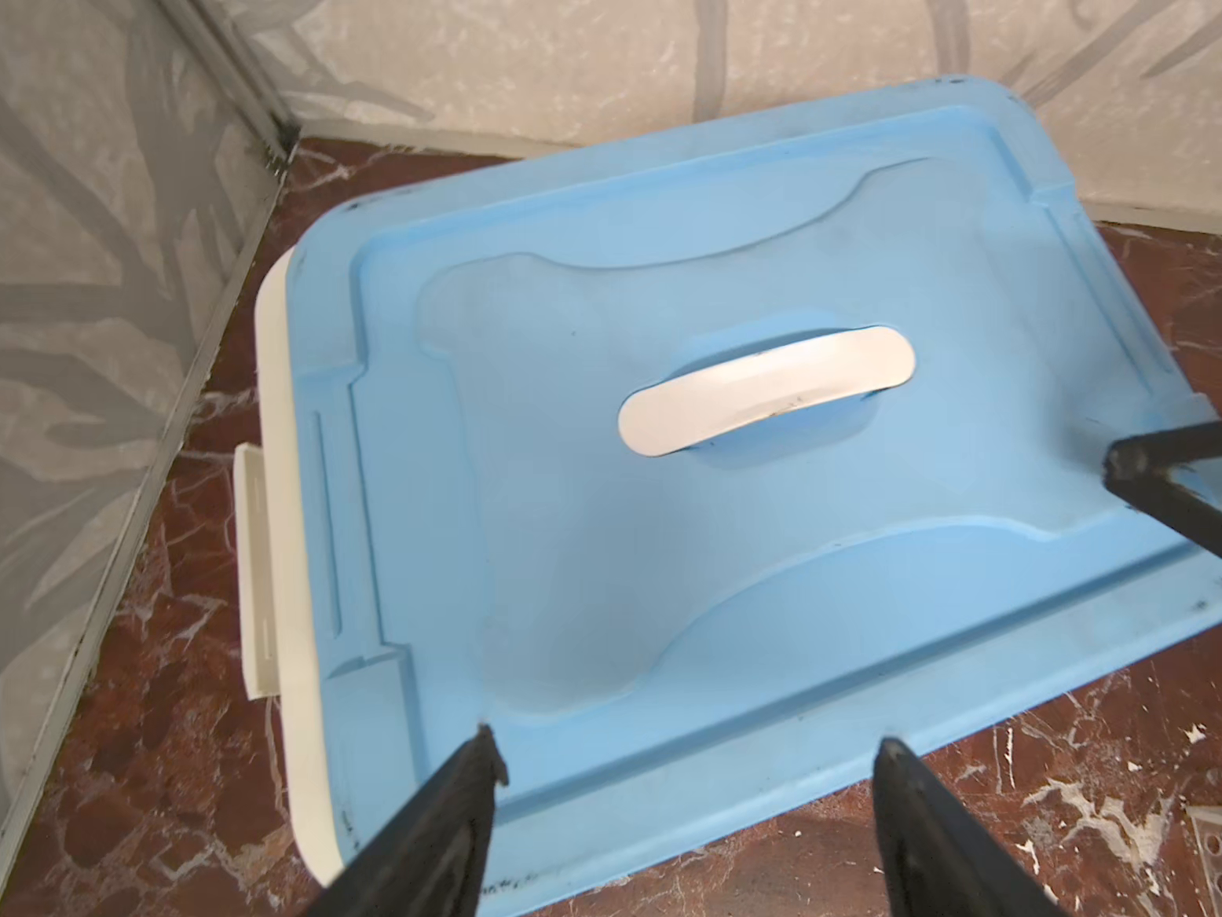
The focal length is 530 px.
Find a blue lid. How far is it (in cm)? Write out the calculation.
Position in the image: (885, 564)
Edges: (311, 591), (1174, 365)
Span in pixels = √((1174 - 311)² + (591 - 365)²) = 892 px
Physical span ≈ 32.7 cm
Distance from the camera = focal length × physical span / span in pixels = 530 × 32.7 / 892 = 19.4 cm
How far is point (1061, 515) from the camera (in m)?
0.19
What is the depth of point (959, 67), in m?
0.41
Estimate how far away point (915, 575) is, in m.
0.18
